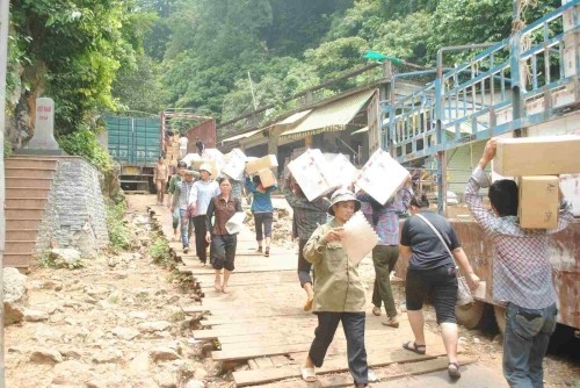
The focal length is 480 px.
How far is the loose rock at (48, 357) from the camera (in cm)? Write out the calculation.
Edges: (30, 355), (62, 357)
True size ≈ 29.8 cm
Apparent size = √((62 - 30)² + (357 - 355)²) = 32 px
Depth = focal length × true size / apparent size = 480 × 29.8 / 32 = 447.0 cm
